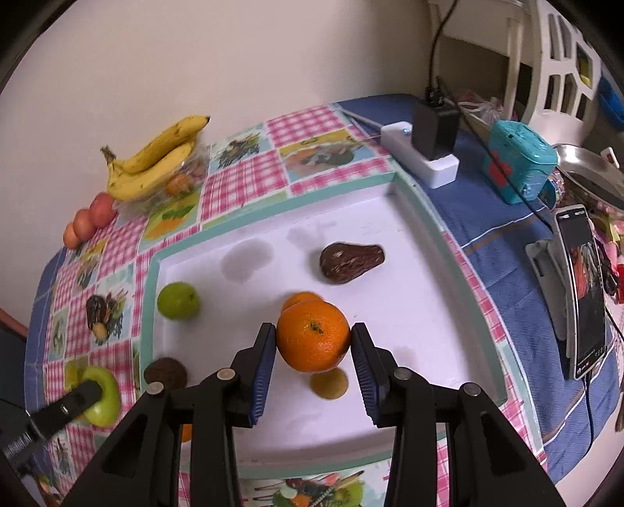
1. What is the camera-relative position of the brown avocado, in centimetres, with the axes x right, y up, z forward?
[3.1, 0.8, 18.0]
